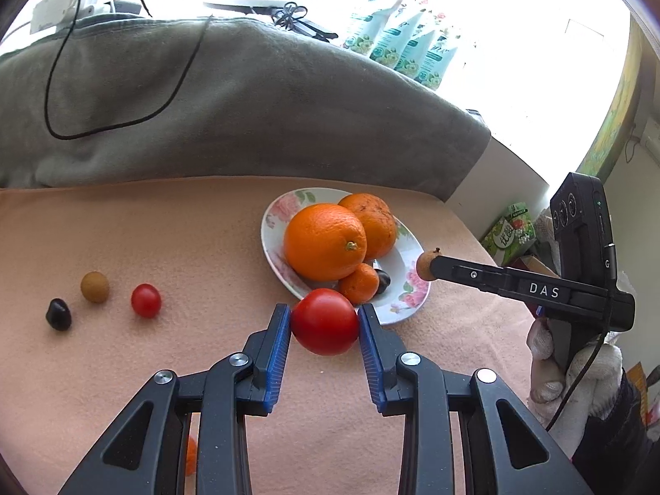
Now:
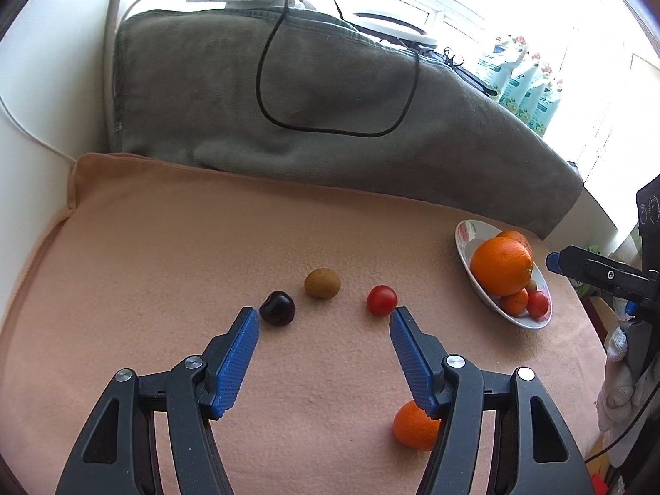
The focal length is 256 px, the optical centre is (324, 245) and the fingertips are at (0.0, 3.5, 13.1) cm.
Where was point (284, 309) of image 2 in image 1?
[61, 315]
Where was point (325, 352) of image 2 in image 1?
[93, 356]
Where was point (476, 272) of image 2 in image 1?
[287, 254]
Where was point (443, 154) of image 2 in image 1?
[246, 117]
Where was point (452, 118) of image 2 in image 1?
[250, 72]
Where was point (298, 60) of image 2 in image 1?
[80, 69]
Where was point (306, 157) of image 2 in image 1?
[104, 158]
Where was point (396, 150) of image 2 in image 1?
[184, 127]
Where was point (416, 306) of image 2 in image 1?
[197, 304]
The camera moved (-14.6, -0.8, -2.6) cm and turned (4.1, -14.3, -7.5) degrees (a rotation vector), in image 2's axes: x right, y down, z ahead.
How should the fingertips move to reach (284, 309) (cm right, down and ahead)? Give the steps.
Match in image 1: (61, 315)
Lens distortion: too large to triangulate
Depth ≈ 17.3 cm
Right of the camera ≈ -2.8 cm
Down from the camera ≈ 4.5 cm
Offset = (right, down, depth) − fingertips = (-2.8, 4.5, 17.3) − (0.0, 3.5, 13.1) = (-2.8, 1.0, 4.2) cm
Would the fingertips close on that exact spot? no
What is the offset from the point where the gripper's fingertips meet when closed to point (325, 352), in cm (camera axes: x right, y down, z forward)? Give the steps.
Match in image 1: (93, 356)
Lens distortion: too large to triangulate
Depth ≈ 17.3 cm
Right of the camera ≈ 0.1 cm
Down from the camera ≈ 7.7 cm
Offset = (right, down, depth) − fingertips = (0.1, 7.7, 17.3) − (0.0, 3.5, 13.1) = (0.1, 4.2, 4.2) cm
Would the fingertips close on that exact spot? no
